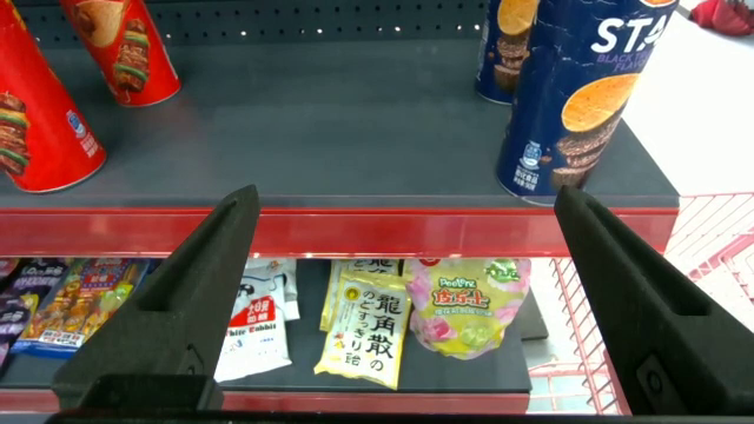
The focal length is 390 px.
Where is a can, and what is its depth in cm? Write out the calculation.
Location: (113, 24)
Endpoints: (94, 59), (156, 28)
Size in the image = √((156 - 94)² + (59 - 28)²) = 69 px
Real size ≈ 6.3 cm
Depth = focal length × real size / size in the image = 390 × 6.3 / 69 = 35.6 cm
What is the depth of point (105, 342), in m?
0.068
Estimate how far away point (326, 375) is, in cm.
61.7
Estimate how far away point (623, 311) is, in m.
0.089
